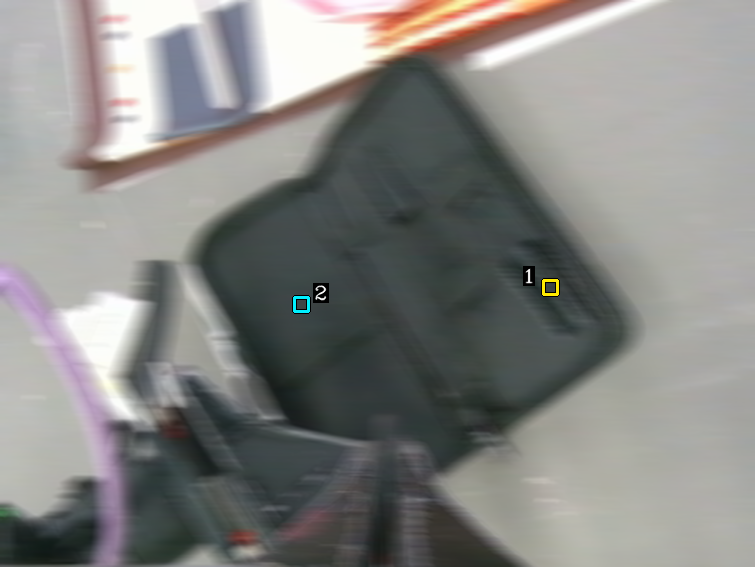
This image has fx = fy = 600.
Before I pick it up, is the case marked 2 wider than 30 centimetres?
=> No.
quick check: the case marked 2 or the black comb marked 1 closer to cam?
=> black comb
